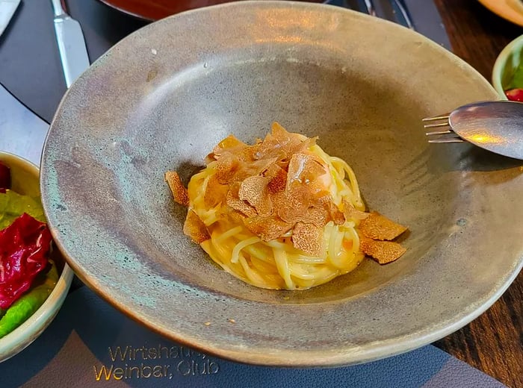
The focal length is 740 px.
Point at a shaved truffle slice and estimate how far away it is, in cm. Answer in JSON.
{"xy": [267, 227], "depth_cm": 38.1}
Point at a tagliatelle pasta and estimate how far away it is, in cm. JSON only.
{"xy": [280, 213], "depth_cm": 38.1}
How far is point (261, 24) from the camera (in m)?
0.450
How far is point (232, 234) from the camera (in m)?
0.399
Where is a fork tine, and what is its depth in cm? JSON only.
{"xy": [447, 140], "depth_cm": 39.5}
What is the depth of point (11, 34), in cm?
53.5
